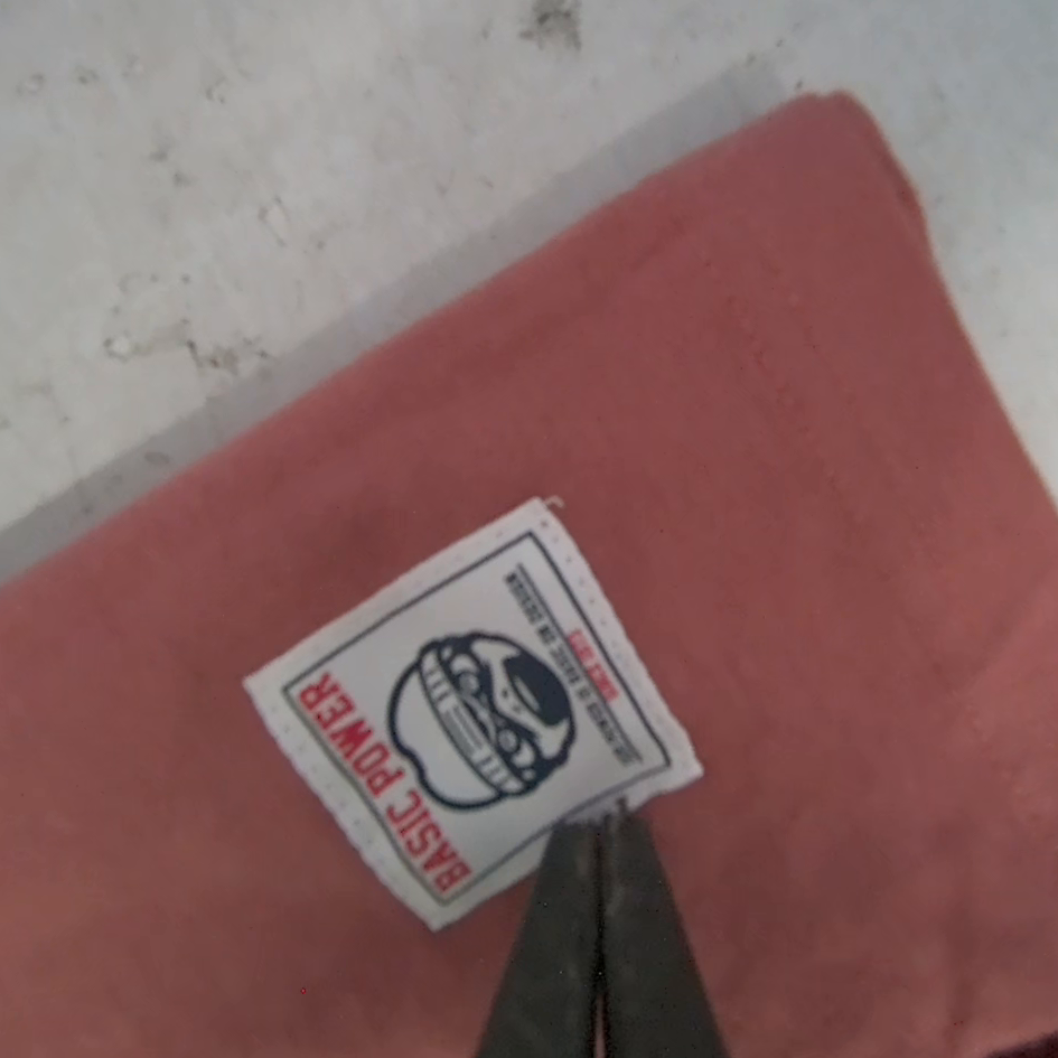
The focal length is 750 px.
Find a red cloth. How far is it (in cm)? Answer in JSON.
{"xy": [19, 892], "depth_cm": 9.1}
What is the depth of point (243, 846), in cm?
9.1
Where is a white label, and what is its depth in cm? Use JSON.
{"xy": [467, 715], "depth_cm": 9.1}
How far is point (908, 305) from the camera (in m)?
0.10
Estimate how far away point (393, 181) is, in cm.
10.1
